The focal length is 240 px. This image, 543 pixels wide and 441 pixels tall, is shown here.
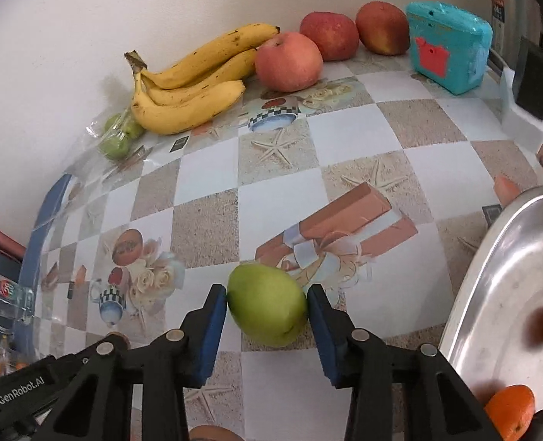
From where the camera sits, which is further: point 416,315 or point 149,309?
point 149,309

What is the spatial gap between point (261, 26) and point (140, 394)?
1.314 ft

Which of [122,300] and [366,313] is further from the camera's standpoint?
[122,300]

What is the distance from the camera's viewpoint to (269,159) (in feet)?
0.629

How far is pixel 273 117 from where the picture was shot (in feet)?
0.708

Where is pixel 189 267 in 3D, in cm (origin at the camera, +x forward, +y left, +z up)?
(17.2, 6.3, -3.6)

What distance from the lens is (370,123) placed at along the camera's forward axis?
175 mm

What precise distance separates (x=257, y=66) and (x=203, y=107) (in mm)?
75

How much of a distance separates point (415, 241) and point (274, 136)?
5.64 inches

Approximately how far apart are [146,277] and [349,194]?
0.178 metres

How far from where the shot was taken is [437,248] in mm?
118

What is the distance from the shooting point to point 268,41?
0.202m

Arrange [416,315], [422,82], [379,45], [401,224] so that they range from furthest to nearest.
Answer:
[379,45] > [422,82] > [401,224] > [416,315]

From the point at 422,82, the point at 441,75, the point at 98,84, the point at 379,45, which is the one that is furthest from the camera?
the point at 98,84

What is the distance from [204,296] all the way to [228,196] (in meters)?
0.081

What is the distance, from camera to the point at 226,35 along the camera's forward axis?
0.224 meters

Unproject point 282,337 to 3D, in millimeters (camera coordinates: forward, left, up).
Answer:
(105, -6, -57)

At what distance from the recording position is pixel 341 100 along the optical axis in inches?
7.84

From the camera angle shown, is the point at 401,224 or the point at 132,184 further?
the point at 132,184

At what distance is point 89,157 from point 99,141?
0.065 m

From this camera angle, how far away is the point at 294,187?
171 millimetres

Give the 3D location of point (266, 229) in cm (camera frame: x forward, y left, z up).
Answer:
(16.4, 0.4, -0.6)

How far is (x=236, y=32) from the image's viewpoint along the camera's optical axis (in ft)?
0.726
